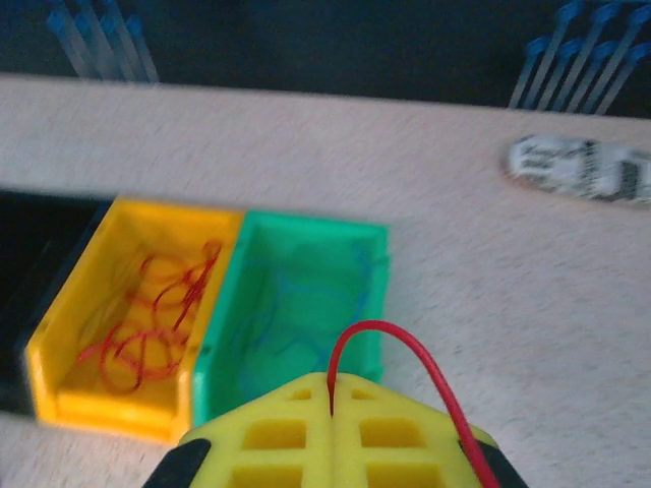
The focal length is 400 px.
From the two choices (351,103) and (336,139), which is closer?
(336,139)

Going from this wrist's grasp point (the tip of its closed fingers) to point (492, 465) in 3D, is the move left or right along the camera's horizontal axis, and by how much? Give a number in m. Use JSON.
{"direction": "right", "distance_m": 0.022}

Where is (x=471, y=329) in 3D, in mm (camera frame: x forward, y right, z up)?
(356, 129, -73)

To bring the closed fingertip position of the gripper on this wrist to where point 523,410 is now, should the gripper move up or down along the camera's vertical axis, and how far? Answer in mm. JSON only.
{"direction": "down", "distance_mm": 95}

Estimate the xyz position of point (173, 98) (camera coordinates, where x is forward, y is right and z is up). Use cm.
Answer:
(56.2, -21.8, 21.3)

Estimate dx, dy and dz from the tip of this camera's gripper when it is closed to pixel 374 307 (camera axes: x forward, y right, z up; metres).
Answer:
(0.194, 0.033, -0.008)

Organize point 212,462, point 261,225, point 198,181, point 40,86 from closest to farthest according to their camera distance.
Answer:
point 212,462, point 261,225, point 198,181, point 40,86

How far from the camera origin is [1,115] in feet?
1.804

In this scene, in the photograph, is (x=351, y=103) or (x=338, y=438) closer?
(x=338, y=438)

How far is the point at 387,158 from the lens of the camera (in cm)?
48.1

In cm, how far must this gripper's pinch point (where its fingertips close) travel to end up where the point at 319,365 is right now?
25.5

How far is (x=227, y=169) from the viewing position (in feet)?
1.566

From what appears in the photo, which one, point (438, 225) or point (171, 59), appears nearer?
point (438, 225)

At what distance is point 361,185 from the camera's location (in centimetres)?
45.7

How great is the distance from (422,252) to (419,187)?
8.9cm

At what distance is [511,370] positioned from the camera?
0.334m

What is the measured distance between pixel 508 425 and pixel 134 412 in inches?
11.10

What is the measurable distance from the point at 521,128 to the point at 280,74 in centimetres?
32.4

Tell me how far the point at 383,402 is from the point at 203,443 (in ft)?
0.108

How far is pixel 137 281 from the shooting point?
14.93 inches

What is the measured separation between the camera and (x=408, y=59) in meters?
0.494

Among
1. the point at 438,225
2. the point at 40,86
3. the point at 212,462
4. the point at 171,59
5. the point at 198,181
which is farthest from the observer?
the point at 40,86

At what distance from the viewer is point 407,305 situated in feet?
1.218

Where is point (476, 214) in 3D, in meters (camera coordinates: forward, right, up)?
(0.429, 0.161, 0.037)

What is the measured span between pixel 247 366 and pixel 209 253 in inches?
4.51

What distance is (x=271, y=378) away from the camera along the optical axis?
33.3 centimetres

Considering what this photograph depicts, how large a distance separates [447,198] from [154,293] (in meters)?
0.321
